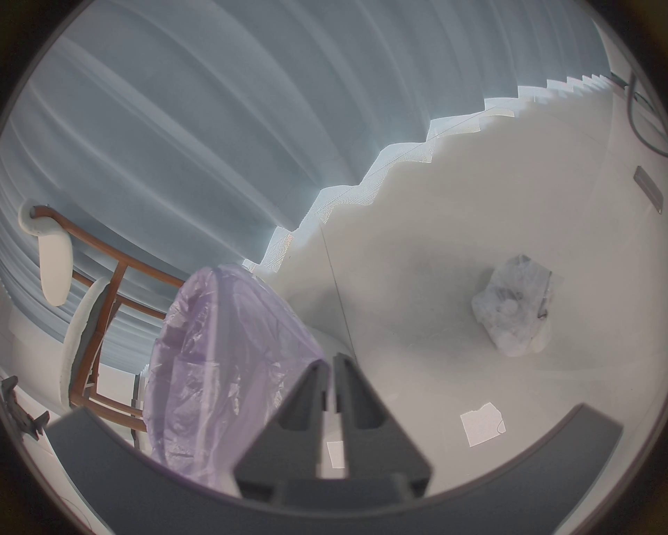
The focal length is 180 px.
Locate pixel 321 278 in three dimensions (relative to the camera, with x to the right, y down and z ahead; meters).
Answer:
(-0.025, 0.024, 0.399)

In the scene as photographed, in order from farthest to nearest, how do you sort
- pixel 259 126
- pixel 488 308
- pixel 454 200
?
pixel 259 126, pixel 454 200, pixel 488 308

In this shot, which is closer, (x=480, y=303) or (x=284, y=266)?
(x=480, y=303)

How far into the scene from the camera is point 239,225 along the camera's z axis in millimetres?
469

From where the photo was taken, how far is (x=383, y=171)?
44.2 cm

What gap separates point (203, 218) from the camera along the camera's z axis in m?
0.389

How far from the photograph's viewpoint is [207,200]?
15.25 inches

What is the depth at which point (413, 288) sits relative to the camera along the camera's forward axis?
0.274 metres

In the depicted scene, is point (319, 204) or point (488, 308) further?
point (319, 204)

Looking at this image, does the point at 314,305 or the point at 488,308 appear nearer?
the point at 488,308

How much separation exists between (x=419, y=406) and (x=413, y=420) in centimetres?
2.3

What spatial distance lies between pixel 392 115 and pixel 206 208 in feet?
1.691

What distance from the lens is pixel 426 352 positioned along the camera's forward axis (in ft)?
0.724

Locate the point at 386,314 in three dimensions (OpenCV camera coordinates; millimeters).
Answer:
(88, 76, 283)

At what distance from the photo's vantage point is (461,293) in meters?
0.226

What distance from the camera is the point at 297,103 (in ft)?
0.863

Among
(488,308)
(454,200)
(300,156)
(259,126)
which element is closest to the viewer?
(488,308)

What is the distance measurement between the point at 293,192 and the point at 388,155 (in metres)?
0.287

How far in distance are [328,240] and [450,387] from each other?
1.250 ft

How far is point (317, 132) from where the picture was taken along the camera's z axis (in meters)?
0.320

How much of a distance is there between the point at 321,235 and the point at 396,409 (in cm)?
40.3

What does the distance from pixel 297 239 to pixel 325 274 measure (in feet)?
0.559

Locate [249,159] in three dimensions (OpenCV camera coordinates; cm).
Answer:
(-18.7, -24.5, 34.4)
